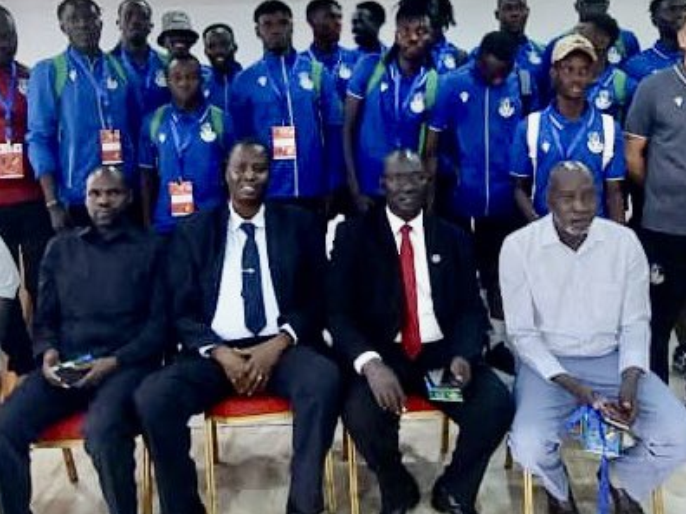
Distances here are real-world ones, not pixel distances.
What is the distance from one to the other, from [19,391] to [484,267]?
78.0 inches

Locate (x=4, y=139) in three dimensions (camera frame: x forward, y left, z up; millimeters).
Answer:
(3479, 1333, 464)

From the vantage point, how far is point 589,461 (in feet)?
11.4

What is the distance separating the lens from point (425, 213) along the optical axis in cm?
302

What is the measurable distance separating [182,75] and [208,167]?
37 cm

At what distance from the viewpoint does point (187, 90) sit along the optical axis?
3.52 m

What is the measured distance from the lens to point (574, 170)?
9.31ft

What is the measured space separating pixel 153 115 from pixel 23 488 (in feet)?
5.37

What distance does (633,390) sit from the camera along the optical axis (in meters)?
2.79

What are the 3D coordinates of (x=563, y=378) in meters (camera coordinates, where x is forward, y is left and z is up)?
(2.83, -0.68, -0.38)

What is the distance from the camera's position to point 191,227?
9.86ft

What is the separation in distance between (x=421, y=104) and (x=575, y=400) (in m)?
1.41

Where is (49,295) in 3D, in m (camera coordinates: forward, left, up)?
(2.87, 0.95, -0.12)

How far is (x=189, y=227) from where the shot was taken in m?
3.00

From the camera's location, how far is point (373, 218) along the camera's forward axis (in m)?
3.01

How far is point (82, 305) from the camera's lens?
2.85 m

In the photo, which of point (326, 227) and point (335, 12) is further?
point (335, 12)

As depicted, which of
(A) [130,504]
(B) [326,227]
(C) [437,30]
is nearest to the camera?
(A) [130,504]

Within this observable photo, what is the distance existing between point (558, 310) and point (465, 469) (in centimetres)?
59

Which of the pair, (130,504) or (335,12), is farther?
(335,12)

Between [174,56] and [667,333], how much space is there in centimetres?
223

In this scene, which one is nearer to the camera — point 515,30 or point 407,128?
point 407,128

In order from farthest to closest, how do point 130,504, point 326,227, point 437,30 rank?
point 437,30, point 326,227, point 130,504
